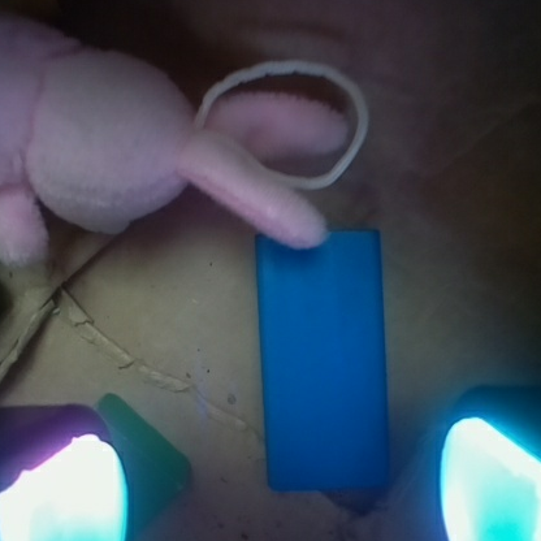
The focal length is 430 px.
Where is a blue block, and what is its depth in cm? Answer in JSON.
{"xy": [321, 294], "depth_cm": 9.9}
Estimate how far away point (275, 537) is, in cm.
10.9
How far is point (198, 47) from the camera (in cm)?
10.6
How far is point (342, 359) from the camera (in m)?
0.099
